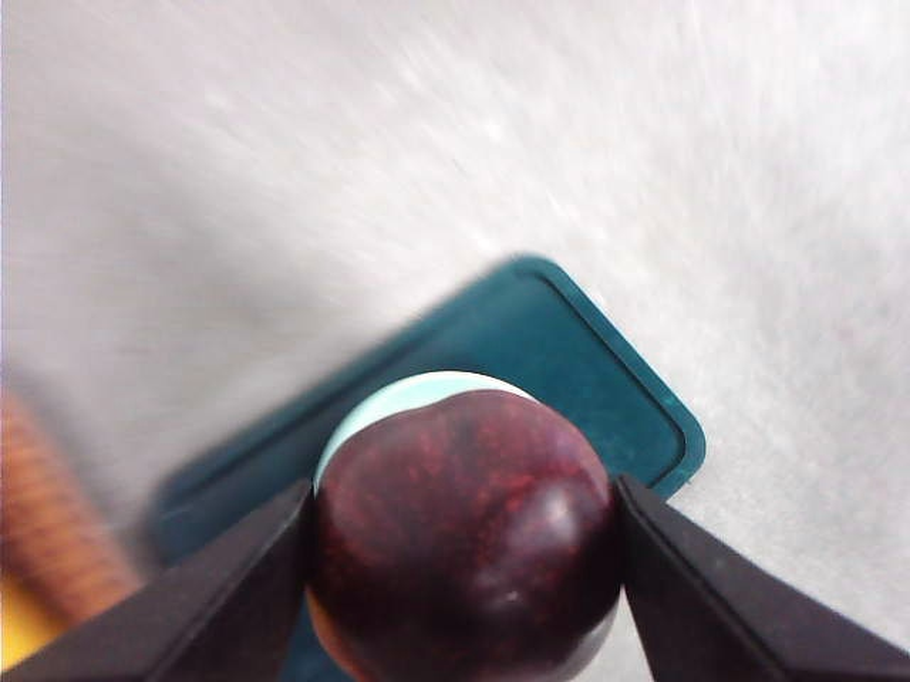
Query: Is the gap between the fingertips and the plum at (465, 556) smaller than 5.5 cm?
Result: yes
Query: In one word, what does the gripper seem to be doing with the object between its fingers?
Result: Grasping
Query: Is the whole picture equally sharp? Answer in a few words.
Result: No, the left side is blurred.
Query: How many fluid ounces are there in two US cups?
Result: Two US cups contain 16 US fluid ounces.
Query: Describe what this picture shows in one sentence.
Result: A gripper with dark fingers holds a shiny dark red, plum-like fruit above a pale round dish and a teal tray on a light grey surface.
